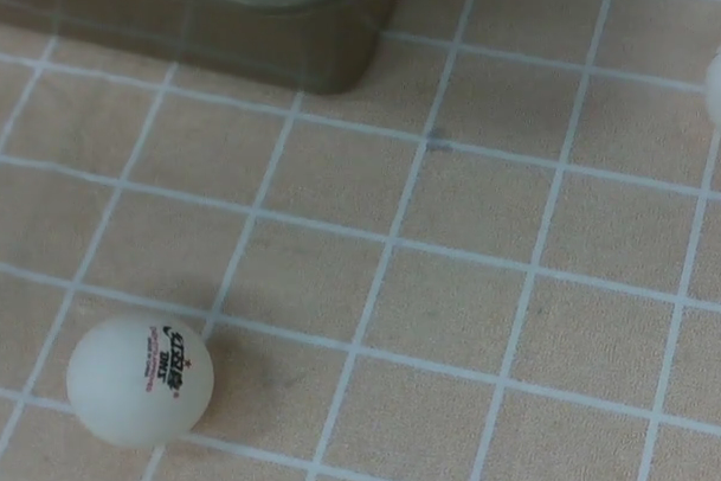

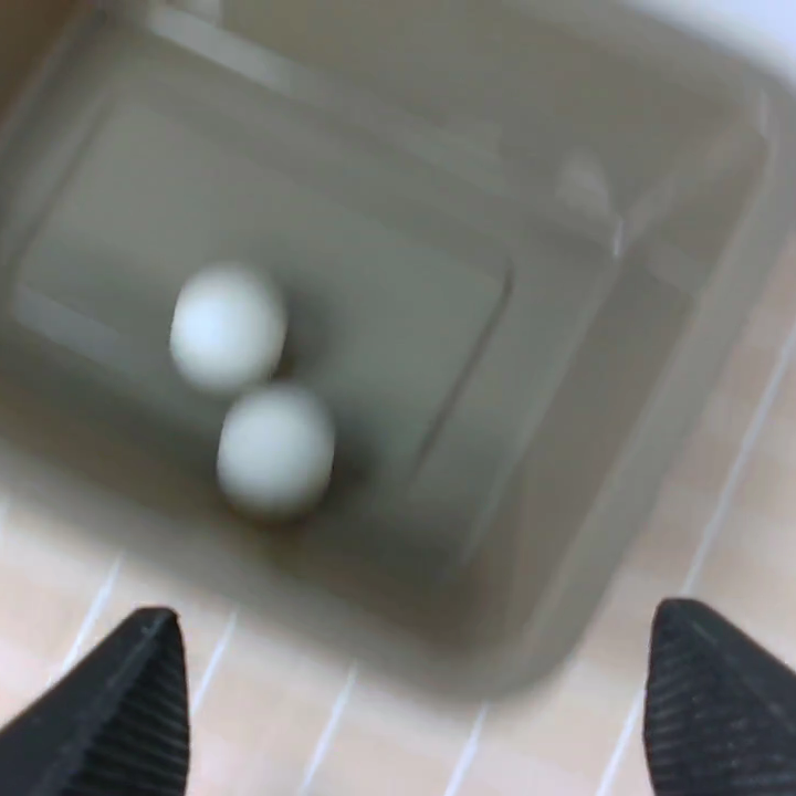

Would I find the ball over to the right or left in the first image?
left
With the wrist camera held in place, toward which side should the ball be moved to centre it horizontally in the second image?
right
